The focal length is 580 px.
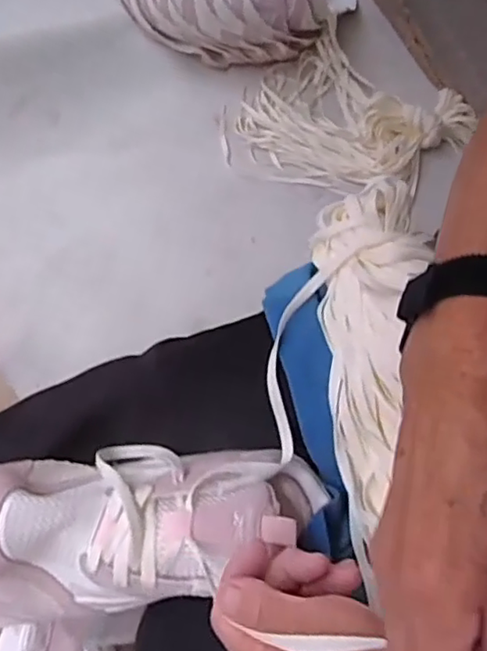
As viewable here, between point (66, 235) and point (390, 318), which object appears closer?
point (390, 318)

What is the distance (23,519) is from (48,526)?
0.016m

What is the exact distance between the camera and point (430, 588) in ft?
0.687

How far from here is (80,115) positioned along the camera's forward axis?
864mm

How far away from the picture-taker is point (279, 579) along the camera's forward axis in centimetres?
34.0

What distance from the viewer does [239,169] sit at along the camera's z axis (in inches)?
33.65

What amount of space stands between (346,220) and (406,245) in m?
0.053

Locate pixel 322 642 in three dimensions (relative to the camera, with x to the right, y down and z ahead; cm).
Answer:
(3.7, 14.4, 28.8)

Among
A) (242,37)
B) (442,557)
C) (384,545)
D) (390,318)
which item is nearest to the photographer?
(442,557)

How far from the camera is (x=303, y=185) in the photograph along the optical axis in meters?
0.850

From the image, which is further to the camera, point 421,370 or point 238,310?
point 238,310

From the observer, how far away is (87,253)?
0.823 metres

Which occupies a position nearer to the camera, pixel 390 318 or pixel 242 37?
pixel 390 318

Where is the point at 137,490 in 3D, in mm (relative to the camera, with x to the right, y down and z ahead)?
(-65, 101, 384)

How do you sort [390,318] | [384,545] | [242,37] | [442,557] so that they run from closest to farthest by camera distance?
[442,557], [384,545], [390,318], [242,37]

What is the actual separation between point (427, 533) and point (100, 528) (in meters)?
0.222

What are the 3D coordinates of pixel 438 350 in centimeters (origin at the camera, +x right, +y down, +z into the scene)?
(8.2, 1.0, 24.3)

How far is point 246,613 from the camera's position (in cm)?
31.1

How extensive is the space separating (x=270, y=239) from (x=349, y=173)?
0.164m

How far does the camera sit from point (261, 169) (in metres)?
0.857

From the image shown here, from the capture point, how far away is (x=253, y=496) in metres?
0.384

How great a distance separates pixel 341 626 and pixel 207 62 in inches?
32.07

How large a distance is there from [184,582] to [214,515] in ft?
0.139
